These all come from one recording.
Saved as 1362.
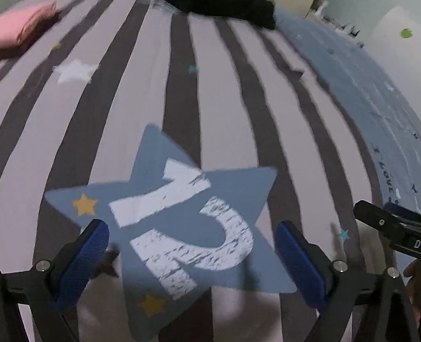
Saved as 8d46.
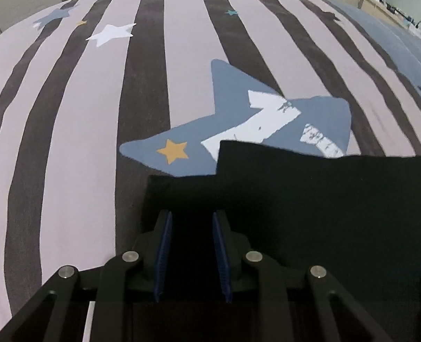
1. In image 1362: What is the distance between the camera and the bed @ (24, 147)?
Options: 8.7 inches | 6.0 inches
6.0 inches
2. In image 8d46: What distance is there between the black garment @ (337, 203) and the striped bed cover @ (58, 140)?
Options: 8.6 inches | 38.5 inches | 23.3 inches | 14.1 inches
8.6 inches
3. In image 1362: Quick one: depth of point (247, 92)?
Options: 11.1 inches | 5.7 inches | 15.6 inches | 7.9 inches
11.1 inches
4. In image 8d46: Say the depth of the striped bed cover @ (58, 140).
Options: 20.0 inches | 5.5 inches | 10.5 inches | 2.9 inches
5.5 inches
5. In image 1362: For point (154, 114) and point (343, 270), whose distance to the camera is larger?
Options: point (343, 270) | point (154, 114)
point (154, 114)
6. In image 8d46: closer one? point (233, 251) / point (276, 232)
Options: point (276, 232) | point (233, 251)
point (233, 251)
